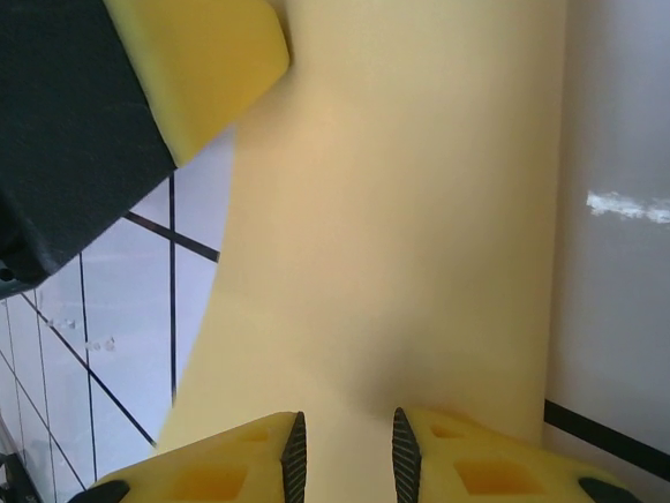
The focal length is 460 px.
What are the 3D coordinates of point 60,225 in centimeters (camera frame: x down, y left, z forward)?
(-0.5, 5.2, 8.7)

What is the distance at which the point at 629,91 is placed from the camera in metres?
0.063

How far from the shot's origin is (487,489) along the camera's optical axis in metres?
0.068

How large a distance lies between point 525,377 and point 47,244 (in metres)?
0.092

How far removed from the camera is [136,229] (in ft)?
0.603

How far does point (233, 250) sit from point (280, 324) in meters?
0.028

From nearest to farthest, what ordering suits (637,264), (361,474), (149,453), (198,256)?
(637,264), (361,474), (198,256), (149,453)

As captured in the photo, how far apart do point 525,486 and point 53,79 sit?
98mm

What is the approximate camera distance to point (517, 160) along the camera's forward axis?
0.247ft

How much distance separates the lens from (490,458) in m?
0.068

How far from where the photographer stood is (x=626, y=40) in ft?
0.206

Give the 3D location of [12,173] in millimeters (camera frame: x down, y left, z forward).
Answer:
(-14, 57, 80)

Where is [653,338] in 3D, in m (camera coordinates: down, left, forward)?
(0.013, -0.046, 0.064)

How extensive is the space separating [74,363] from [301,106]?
242 millimetres

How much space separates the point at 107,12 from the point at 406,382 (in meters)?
0.089

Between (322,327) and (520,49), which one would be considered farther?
(322,327)

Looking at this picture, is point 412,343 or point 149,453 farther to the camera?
point 149,453

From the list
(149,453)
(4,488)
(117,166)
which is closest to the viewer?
(117,166)

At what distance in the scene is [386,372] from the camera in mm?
100

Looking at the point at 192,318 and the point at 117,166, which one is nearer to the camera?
the point at 117,166

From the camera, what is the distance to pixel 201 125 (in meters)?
0.091

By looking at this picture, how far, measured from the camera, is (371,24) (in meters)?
0.092

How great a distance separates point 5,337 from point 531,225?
48.7 cm
